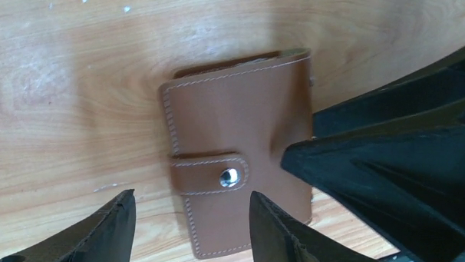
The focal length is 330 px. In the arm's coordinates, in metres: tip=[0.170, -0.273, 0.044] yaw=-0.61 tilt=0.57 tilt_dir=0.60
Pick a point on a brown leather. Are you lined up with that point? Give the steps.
Brown leather: pixel (237, 107)
Spot straight below the gripper: (182, 179)
Offset right in the image ≈ 0.026 m
Offset up in the image ≈ 0.036 m
Image right, in the arm's axes = (cos(yaw), sin(yaw)) = (cos(-0.61), sin(-0.61)) = (0.820, -0.573)
Image up, in the arm's axes = (-sin(yaw), cos(yaw)) = (0.573, 0.820)
Move = offset right * image right + offset up * image up = 0.026 * (0.820, -0.573) + 0.036 * (0.573, 0.820) = (0.042, 0.015) m
Goal = tip + move = (0.170, -0.273) + (0.042, 0.015) = (0.212, -0.258) m
Distance to move = sqrt(0.042^2 + 0.015^2) = 0.045 m
Lined up (within 0.02 m)? 0.045 >= 0.02, so no
